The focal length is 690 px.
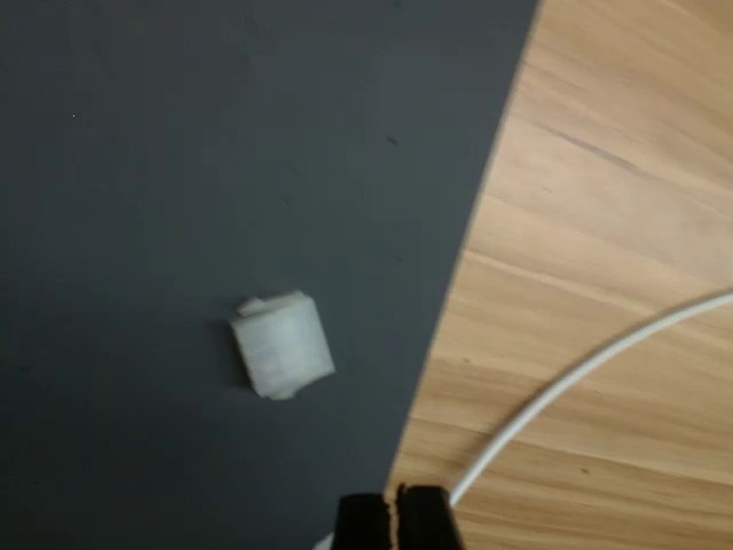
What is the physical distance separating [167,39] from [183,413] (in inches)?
4.30

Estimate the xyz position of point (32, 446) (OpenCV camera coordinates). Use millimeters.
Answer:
(-94, 48, 198)

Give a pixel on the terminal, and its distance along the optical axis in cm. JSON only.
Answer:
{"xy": [282, 344], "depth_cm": 21.2}

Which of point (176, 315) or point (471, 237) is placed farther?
point (471, 237)

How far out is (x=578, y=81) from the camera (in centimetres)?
25.6

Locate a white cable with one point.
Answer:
(574,379)

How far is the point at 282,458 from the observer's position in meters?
0.230

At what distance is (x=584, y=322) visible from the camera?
27.5cm

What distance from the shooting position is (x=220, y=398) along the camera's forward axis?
21.8 cm

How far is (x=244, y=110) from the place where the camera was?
20.7 centimetres

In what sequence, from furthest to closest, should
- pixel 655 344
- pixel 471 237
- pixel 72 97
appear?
1. pixel 655 344
2. pixel 471 237
3. pixel 72 97

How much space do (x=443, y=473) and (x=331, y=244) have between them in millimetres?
99

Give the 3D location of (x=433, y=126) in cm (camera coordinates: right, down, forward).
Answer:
(2.2, -5.0, 23.4)

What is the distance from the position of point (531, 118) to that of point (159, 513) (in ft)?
0.597

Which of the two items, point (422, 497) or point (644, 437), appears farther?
point (644, 437)

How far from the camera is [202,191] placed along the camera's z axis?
20.5cm

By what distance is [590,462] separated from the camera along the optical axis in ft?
0.946

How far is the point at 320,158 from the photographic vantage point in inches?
8.63

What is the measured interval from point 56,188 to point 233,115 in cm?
5.3
